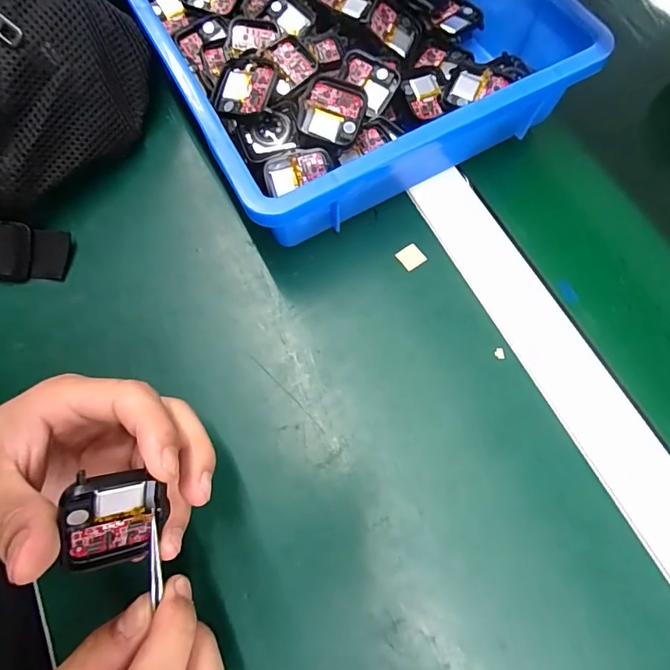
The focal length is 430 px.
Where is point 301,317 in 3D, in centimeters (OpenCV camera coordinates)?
(-2.1, -1.1, 28.1)

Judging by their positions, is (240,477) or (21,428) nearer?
(21,428)

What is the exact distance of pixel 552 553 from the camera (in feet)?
0.756

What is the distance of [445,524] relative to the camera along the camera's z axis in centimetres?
23.5

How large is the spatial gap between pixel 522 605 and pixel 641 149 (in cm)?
87.6

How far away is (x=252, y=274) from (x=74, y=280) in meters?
0.120

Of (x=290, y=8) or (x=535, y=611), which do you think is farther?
(x=290, y=8)

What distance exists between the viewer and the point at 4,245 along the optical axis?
11.41 inches

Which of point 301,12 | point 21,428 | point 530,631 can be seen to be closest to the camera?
point 21,428

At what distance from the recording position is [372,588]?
22.7 cm

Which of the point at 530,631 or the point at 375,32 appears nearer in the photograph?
the point at 530,631

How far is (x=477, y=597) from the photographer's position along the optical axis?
0.224m

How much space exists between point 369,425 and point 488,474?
0.233ft

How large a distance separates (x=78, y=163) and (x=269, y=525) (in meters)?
0.265

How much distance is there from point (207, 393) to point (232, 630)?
126mm

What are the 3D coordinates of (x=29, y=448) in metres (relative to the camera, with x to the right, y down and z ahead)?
(-0.133, 0.049, 0.189)

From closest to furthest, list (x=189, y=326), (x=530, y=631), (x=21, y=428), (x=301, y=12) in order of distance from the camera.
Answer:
(x=21, y=428) < (x=530, y=631) < (x=189, y=326) < (x=301, y=12)

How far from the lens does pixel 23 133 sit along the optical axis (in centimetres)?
26.9

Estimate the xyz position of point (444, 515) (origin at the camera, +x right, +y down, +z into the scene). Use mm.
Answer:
(60, 98, 236)

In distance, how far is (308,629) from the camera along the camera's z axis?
222 millimetres

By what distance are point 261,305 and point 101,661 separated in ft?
0.626

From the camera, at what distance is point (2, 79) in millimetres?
254

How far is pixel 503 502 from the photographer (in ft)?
0.783
